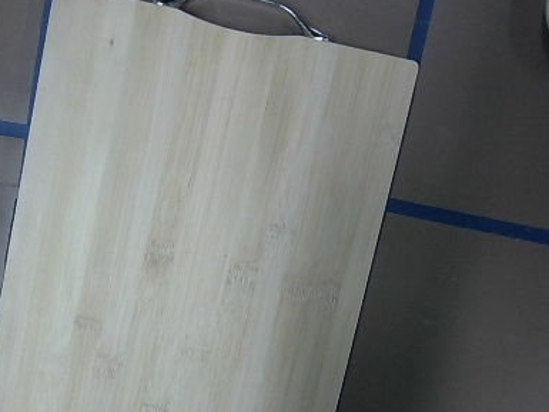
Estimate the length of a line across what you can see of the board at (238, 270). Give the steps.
Real size ≈ 24.0 cm
Endpoints: (15, 221), (361, 297)
Size in pixels = √((361 - 15)² + (297 - 221)²) = 354 px
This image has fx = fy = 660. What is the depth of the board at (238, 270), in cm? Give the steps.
Depth = focal length · real size / size in pixels = 660 · 24.0 / 354 = 44.7 cm
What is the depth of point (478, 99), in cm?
43.8
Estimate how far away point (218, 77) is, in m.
0.433
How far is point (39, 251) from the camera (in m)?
0.449
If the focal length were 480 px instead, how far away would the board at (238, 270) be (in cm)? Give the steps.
Depth = focal length · real size / size in pixels = 480 · 24.0 / 354 = 32.5 cm
